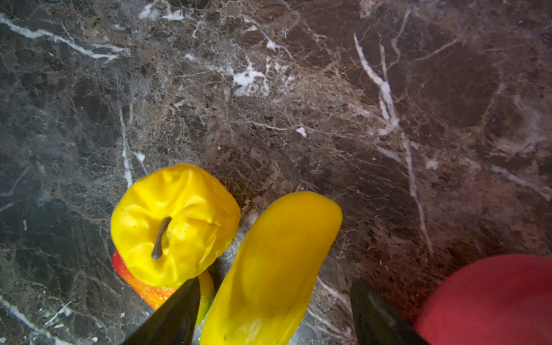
Prompt: If a crop mistakenly cut the bumpy yellow fruit near 175,218 out of the photo, which half was removed, right or left?
Response: Left.

Prompt: If paint floods the photo upward from the bottom, does the bumpy yellow fruit near 175,218 stay clear of it longer than the long yellow fruit near 257,310?
Response: Yes.

